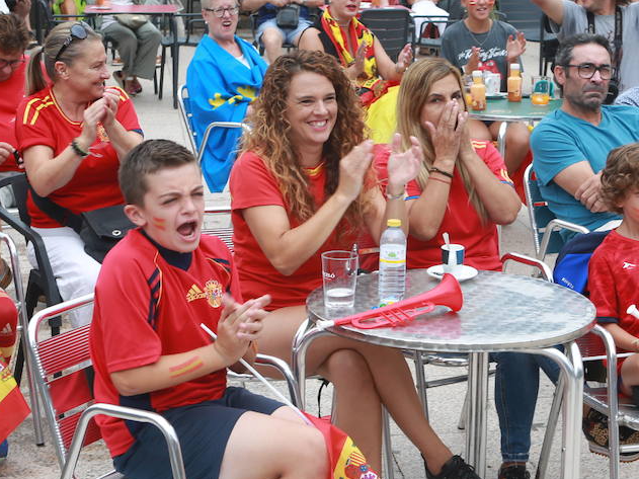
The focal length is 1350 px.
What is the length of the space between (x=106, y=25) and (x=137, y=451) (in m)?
8.34

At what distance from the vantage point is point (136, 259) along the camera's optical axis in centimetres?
322

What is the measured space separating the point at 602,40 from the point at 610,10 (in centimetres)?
290

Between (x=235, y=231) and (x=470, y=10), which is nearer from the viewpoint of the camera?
(x=235, y=231)

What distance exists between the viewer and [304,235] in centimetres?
380

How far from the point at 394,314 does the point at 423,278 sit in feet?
1.42

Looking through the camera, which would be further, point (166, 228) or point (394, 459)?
point (394, 459)

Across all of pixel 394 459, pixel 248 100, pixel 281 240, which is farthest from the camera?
pixel 248 100

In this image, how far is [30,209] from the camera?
194 inches

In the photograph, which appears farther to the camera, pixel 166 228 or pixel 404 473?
pixel 404 473

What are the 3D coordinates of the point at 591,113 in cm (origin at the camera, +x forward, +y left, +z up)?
(491, -100, 46)

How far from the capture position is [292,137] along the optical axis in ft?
13.2

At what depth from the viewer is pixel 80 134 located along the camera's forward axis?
4701 mm

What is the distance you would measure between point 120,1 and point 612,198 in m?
7.98

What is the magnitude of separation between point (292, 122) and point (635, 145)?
3.43 feet

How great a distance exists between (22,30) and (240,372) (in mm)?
2289

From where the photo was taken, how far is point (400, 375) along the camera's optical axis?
376cm

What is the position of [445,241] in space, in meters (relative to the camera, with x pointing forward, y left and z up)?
(4.10, -0.38, -0.01)

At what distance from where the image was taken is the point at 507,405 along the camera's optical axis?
13.5ft

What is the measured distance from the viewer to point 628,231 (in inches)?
159

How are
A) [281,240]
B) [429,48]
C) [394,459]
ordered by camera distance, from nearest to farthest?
[281,240] < [394,459] < [429,48]

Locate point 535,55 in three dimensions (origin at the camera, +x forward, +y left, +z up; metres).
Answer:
(14.01, -2.26, 1.93)

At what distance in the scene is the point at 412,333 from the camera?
337cm
